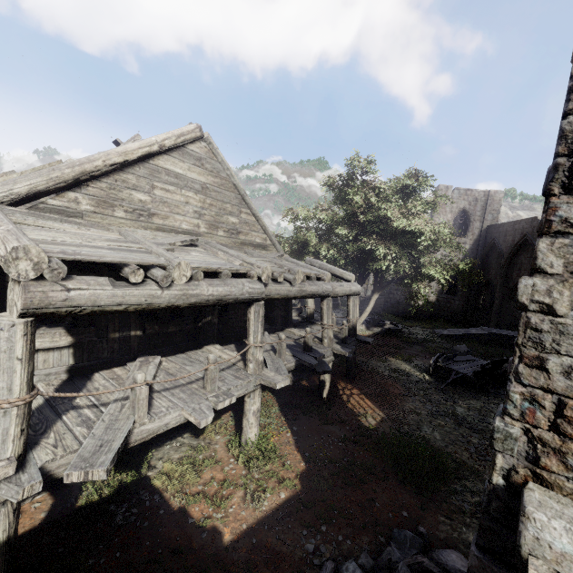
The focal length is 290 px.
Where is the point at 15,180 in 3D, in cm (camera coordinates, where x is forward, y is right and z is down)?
(521, -485, -191)

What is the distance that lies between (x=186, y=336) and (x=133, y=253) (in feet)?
11.5

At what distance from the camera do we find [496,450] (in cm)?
271

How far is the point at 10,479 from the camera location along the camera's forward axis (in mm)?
3380

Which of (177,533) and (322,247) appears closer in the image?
(177,533)

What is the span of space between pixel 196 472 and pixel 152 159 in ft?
23.9

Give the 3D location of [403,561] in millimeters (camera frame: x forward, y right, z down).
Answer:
(4552, 1838, 4311)

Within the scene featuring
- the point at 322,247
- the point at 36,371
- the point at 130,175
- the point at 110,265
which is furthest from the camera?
the point at 322,247

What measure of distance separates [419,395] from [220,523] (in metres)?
9.11

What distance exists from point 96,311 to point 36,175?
324 cm

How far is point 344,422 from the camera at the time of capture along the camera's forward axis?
915cm

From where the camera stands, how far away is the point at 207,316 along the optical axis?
27.1 feet

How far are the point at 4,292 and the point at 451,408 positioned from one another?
13.2 metres

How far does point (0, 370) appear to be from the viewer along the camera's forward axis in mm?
3446

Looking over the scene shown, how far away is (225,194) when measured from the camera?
355 inches

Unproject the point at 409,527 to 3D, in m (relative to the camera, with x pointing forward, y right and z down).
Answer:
(5.64, 2.40, 4.67)

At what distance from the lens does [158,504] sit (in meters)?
5.69

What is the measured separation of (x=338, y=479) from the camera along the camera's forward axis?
6730 mm

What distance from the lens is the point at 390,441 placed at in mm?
7873

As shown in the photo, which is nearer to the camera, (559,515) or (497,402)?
(559,515)

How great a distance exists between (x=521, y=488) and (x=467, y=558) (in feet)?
13.4

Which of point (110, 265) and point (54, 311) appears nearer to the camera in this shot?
point (54, 311)

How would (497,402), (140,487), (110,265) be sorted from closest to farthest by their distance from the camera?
(110,265), (140,487), (497,402)
